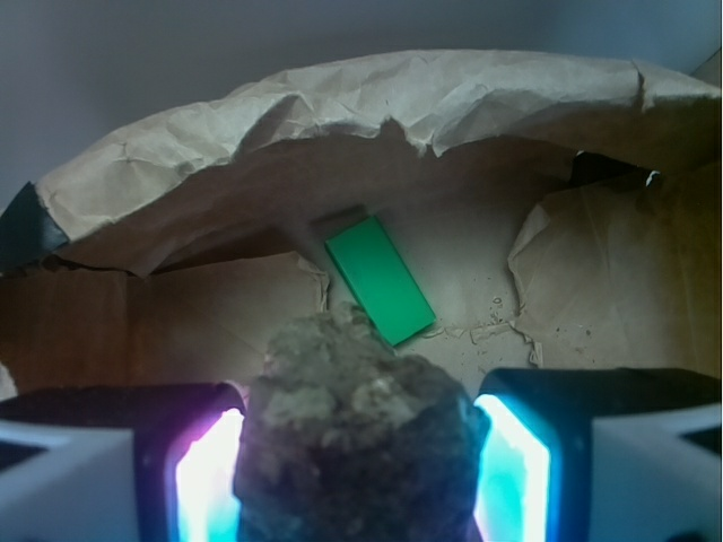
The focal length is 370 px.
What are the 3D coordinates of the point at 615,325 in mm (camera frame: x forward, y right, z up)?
(191, 145, -26)

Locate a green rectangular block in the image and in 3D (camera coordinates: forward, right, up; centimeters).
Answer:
(380, 280), at (18.7, 1.8, -0.2)

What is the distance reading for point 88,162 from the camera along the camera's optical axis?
87 millimetres

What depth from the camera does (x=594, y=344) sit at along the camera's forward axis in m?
0.191

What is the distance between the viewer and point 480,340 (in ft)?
0.640

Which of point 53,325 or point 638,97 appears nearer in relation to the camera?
point 638,97

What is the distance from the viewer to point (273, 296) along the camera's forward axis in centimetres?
20.0

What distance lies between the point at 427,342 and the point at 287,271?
0.083 m

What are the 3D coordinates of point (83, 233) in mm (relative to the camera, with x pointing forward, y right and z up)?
(87, -63, 10)

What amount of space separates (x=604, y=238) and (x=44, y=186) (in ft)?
0.802

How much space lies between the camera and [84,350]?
6.21 inches

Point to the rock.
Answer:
(356, 396)

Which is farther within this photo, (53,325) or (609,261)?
(609,261)

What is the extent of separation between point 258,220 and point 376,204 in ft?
0.214

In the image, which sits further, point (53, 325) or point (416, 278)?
point (416, 278)

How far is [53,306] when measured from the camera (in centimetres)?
14.0

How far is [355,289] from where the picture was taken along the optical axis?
0.612ft

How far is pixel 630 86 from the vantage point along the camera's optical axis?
8.8 centimetres
